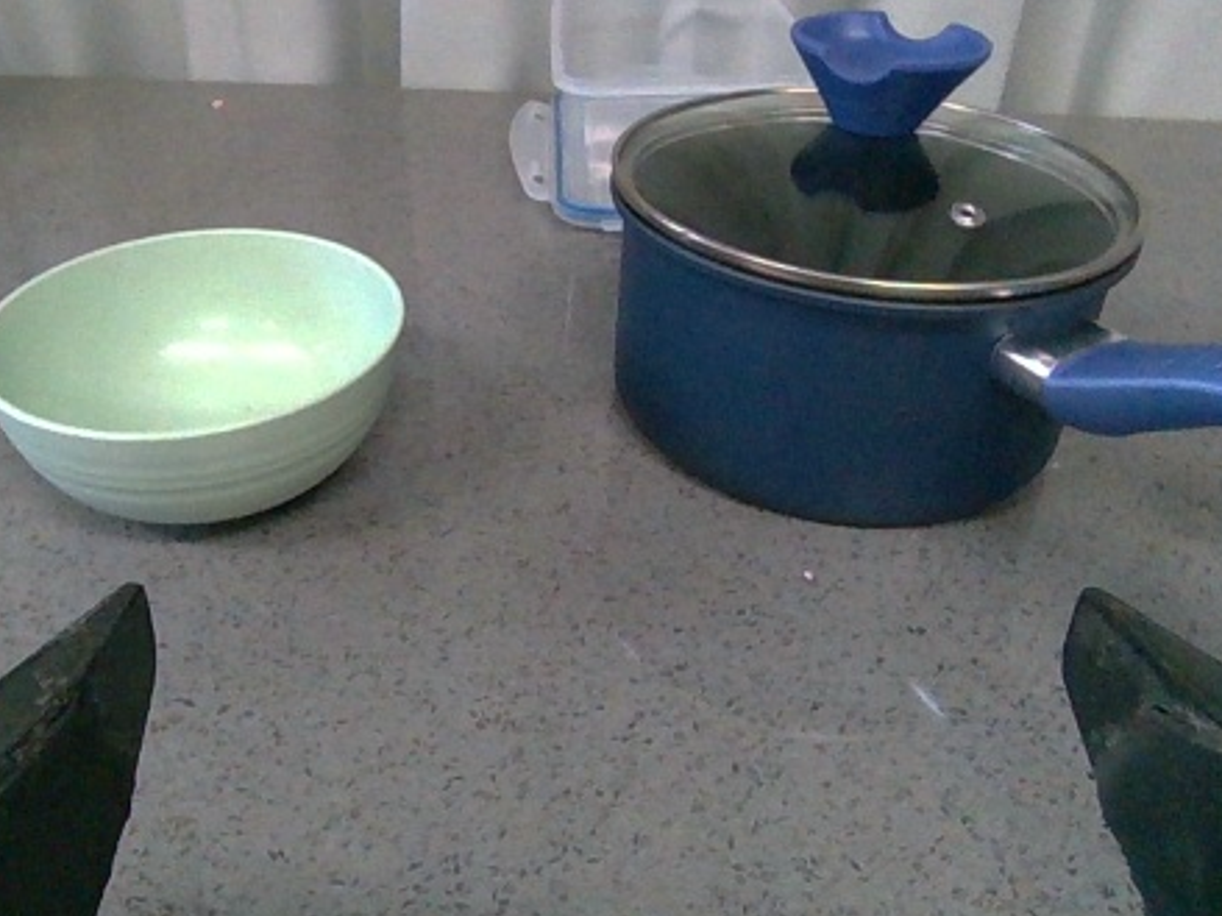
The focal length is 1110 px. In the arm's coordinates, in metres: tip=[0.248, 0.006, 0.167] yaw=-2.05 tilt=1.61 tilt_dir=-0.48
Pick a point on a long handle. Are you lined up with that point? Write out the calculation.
Long handle: pixel (1103, 382)
Spot straight below the gripper: below the image
Offset right in the image ≈ 0.144 m
Offset up in the image ≈ 0.171 m
Image right, in the arm's axes = (cos(yaw), sin(yaw)) = (cos(-2.05), sin(-2.05)) = (-0.461, -0.887)
Image up, in the arm's axes = (-sin(yaw), cos(yaw)) = (0.887, -0.461)
Move = offset right × image right + offset up × image up = 0.144 × (-0.461, -0.887) + 0.171 × (0.887, -0.461) = (0.085, -0.207) m
New position = tip + move = (0.248, 0.006) + (0.085, -0.207) = (0.333, -0.201) m
Distance to move = √(0.085² + (-0.207)²) = 0.224 m
Lined up (within 0.02 m)? 0.224 ≥ 0.02, so no
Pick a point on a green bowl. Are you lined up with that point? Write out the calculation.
Green bowl: pixel (182, 380)
Spot straight below the gripper: below the image
Offset right in the image ≈ -0.130 m
Offset up in the image ≈ 0.278 m
Image right, in the arm's axes = (cos(yaw), sin(yaw)) = (cos(-2.05), sin(-2.05)) = (-0.461, -0.887)
Image up, in the arm's axes = (-sin(yaw), cos(yaw)) = (0.887, -0.461)
Move = offset right × image right + offset up × image up = -0.130 × (-0.461, -0.887) + 0.278 × (0.887, -0.461) = (0.307, -0.013) m
New position = tip + move = (0.248, 0.006) + (0.307, -0.013) = (0.555, -0.007) m
Distance to move = √(0.307² + (-0.013)²) = 0.307 m
Lined up (within 0.02 m)? 0.307 ≥ 0.02, so no
